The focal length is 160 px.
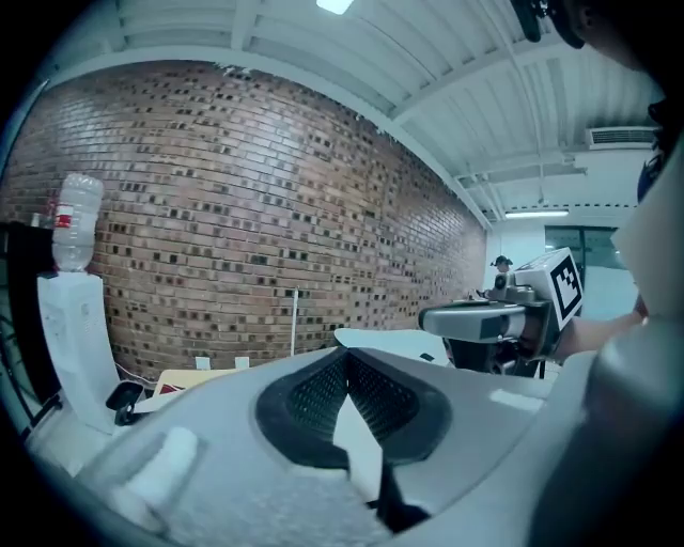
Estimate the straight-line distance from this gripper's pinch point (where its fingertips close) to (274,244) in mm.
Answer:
898

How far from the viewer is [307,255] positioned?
0.99 meters

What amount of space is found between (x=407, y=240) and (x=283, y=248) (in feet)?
3.65

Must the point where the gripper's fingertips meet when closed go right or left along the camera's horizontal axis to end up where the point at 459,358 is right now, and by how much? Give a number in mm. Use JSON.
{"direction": "right", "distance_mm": 127}

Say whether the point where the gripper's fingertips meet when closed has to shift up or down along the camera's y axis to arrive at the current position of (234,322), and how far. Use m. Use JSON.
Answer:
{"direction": "down", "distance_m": 0.251}

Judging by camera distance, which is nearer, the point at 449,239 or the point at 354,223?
the point at 354,223

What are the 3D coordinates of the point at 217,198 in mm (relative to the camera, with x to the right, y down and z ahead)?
(-680, -379, 693)

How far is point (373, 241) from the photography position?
4.109 ft

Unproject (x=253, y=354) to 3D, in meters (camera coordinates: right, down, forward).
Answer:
(-0.561, 0.528, 0.853)

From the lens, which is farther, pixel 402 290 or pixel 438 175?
pixel 438 175

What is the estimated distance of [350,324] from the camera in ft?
3.94

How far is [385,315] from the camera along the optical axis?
1.39 metres

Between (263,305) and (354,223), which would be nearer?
(263,305)

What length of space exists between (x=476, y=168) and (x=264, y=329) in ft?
10.51

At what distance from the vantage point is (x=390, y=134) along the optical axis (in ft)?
4.18

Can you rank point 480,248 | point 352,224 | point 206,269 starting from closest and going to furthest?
point 206,269
point 352,224
point 480,248

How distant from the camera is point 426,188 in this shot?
1604 millimetres

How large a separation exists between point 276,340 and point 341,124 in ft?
5.36

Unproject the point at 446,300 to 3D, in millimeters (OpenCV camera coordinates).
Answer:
(1396, 440, 1992)

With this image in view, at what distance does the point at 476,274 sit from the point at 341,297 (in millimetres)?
3020

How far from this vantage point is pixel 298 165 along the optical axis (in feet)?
2.96

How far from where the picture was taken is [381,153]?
4.037ft

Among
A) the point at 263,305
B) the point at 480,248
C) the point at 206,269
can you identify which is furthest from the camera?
the point at 480,248

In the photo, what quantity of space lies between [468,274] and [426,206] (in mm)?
1665

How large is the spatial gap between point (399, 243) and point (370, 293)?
1.748 ft

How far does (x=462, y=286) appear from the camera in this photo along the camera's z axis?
228.1 centimetres

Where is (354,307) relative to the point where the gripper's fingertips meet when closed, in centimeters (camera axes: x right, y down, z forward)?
(6.5, 23.9, 110.0)
